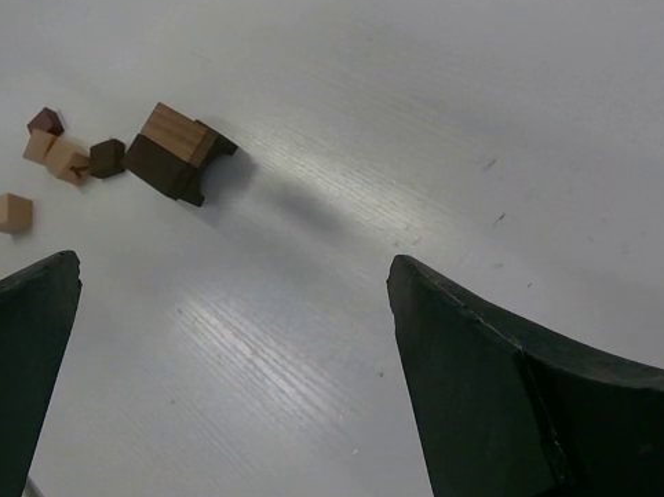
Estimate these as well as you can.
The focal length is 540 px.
1. If this image were split down the middle into two tiles, which tile would hold the dark brown block near (108,153), right or left?
Left
2. If someone wants to set a spoon beside the dark brown block near (108,153) on the side opposite the gripper, which side, left or right, in the camera's view should they use?
Left
3. With the camera's rightward direction counted as positive, is the sideways correction the gripper needs to line up with the tan block near (10,214) positive or negative?
Negative
